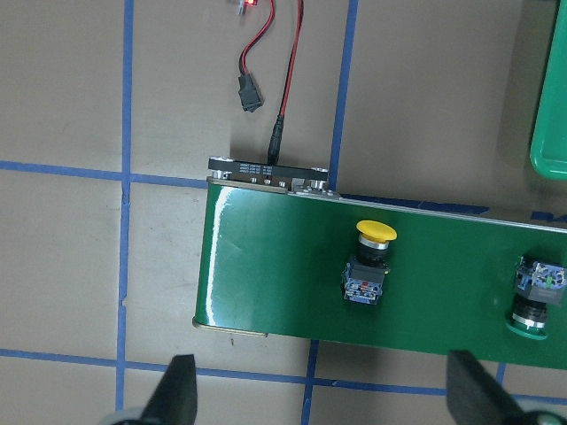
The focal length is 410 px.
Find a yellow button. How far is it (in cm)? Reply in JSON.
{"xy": [376, 232], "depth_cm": 39.2}
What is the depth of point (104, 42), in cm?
44.8
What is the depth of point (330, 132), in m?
0.465
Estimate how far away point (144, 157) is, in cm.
47.1
